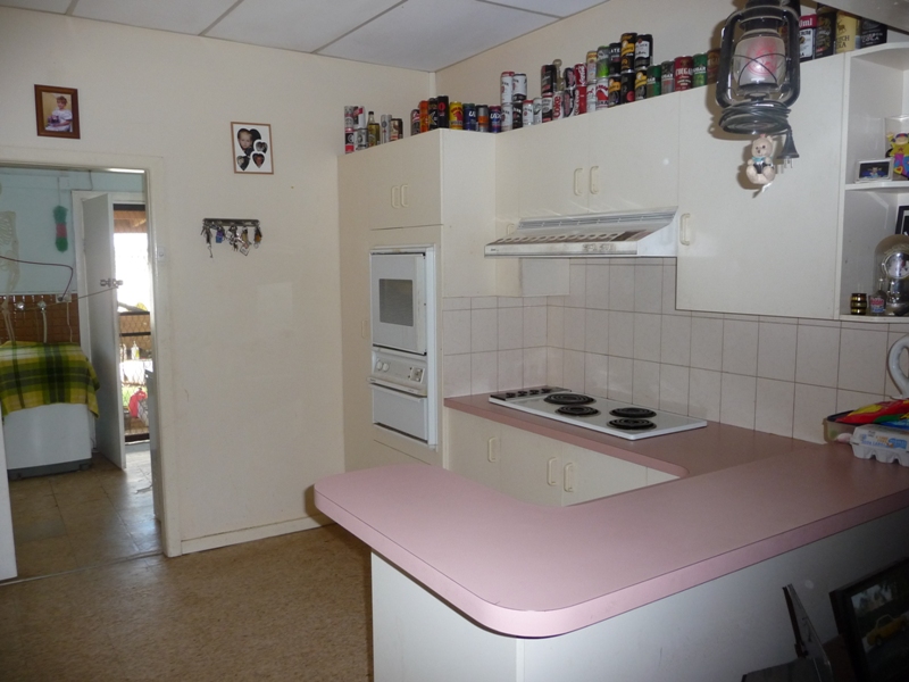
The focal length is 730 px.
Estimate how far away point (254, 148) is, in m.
3.812
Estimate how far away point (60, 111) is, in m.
3.309
